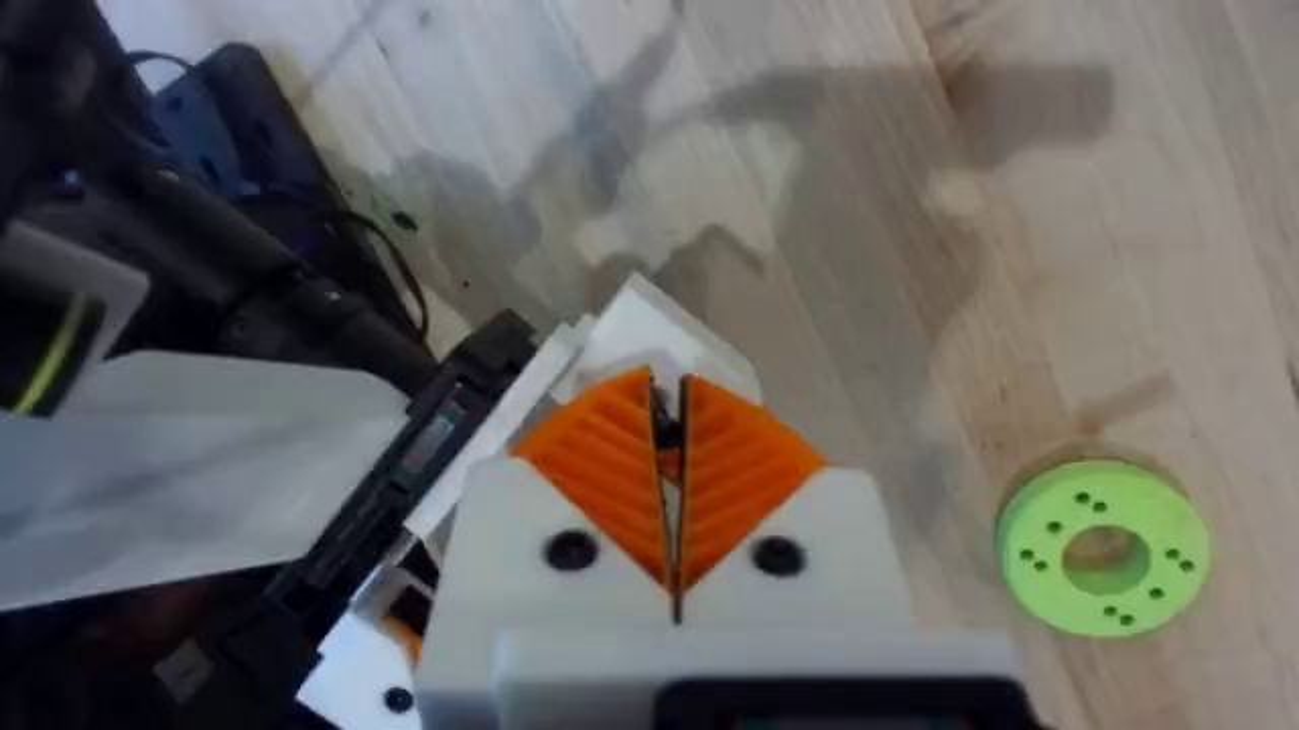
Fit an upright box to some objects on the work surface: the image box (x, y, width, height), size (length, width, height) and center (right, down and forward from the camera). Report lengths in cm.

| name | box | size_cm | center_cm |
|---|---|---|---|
| green disc with holes | [997, 460, 213, 177] | [9.2, 8.4, 2.1] | [21.3, 8.6, 35.6] |

